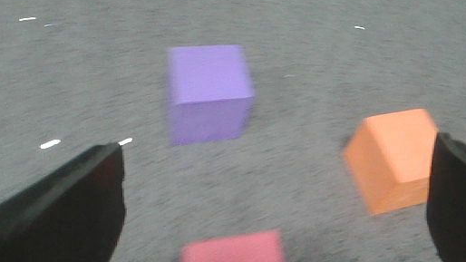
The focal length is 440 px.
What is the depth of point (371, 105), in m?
0.468
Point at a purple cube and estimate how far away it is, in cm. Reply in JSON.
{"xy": [211, 92], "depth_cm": 35.7}
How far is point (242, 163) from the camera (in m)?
0.387
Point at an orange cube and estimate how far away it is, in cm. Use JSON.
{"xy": [388, 151], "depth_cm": 35.4}
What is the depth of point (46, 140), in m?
0.365
